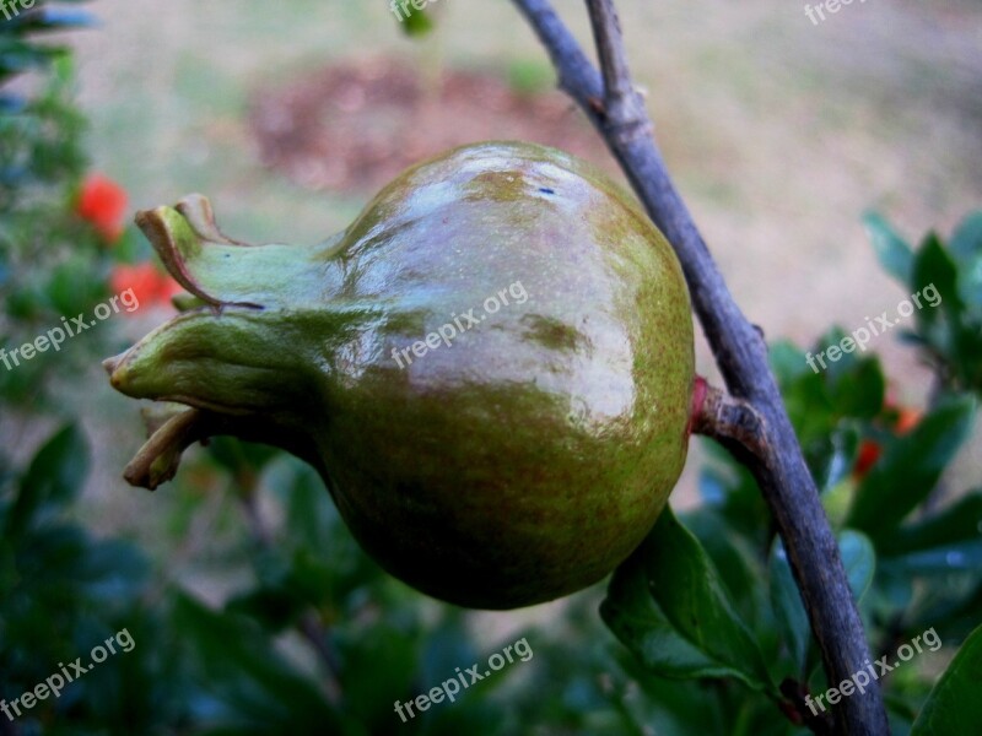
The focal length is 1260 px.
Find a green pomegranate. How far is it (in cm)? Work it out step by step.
Position in the image: (444, 368)
Opposite edges: (111, 358), (685, 412)
Span in the image = sqrt((685 - 111)^2 + (412 - 358)^2) = 577 px
Real span: about 8.0 cm
Depth = focal length * real span / span in the image = 1260 * 8.0 / 577 = 17.5 cm
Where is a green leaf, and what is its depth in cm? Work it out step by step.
Position in the image: (681, 612)
Opposite edges: (635, 551), (753, 688)
Span in the image = sqrt((753 - 635)^2 + (688 - 551)^2) = 181 px
Real span: about 2.7 cm
Depth = focal length * real span / span in the image = 1260 * 2.7 / 181 = 18.8 cm
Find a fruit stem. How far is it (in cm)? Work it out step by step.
Position in the image: (726, 418)
Opposite edges: (692, 394), (766, 453)
Span in the image = sqrt((766 - 692)^2 + (453 - 394)^2) = 95 px
Real span: about 1.4 cm
Depth = focal length * real span / span in the image = 1260 * 1.4 / 95 = 18.6 cm
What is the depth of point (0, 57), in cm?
23.9
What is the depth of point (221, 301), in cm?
18.3
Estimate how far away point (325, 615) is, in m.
0.275
